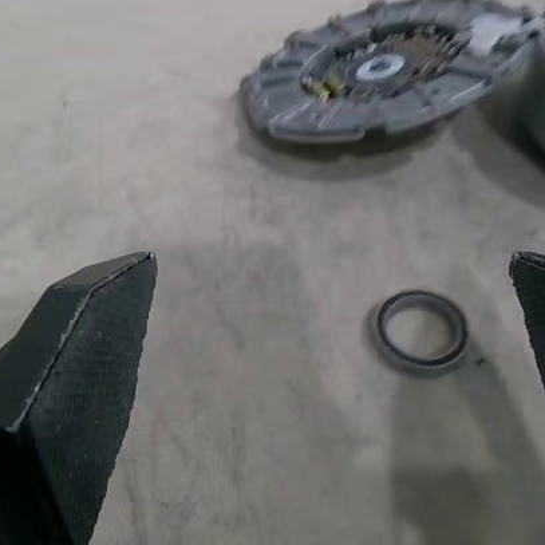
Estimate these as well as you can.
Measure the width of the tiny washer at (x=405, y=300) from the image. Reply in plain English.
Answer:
The true width of the tiny washer at (x=405, y=300) is 1.9 cm.
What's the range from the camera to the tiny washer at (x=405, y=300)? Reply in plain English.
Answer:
Along the camera's viewing axis, the tiny washer at (x=405, y=300) is 12.1 cm out.
